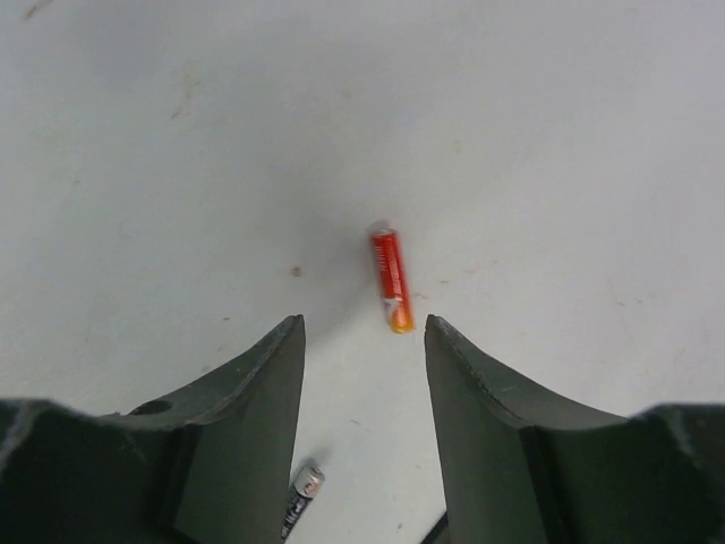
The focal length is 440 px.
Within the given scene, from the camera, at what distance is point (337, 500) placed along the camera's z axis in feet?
0.638

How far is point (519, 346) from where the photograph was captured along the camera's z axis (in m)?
0.231

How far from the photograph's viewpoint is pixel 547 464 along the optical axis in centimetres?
5.0

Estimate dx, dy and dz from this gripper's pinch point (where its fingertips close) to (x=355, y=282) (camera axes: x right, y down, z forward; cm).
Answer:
(-0.4, -1.4, 2.7)

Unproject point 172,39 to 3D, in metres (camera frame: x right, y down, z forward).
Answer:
(-0.058, -0.070, 0.130)

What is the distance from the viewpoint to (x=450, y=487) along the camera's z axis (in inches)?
4.13

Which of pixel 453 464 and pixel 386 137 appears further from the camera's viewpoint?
pixel 386 137

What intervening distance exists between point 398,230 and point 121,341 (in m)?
0.107

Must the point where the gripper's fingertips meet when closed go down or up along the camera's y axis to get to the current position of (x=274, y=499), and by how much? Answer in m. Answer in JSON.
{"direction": "down", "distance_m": 0.035}

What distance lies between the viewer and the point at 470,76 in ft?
0.598

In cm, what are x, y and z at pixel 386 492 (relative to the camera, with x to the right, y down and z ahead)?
(0.9, 10.3, 20.8)

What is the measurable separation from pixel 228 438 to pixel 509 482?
0.042 metres

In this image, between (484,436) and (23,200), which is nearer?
(484,436)

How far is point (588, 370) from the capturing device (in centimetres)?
26.5

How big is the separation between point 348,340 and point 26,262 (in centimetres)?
10.9

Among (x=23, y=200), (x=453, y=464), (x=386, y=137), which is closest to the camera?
(x=453, y=464)

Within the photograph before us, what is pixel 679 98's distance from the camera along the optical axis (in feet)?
0.823

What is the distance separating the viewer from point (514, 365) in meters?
0.233

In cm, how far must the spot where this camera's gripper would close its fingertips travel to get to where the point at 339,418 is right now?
5.8

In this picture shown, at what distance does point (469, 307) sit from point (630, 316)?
134 mm

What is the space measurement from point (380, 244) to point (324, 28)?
79 millimetres

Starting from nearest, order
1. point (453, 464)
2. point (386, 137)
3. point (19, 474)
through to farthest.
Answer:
point (19, 474) → point (453, 464) → point (386, 137)

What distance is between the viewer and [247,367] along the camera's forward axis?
0.097 meters

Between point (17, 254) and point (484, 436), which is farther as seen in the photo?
point (17, 254)

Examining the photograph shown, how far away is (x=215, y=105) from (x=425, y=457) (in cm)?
17.8

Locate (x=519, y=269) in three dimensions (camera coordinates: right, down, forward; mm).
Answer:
(75, -3, 219)

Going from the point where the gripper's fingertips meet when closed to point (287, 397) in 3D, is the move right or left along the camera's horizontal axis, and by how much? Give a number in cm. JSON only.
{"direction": "left", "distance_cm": 2.0}
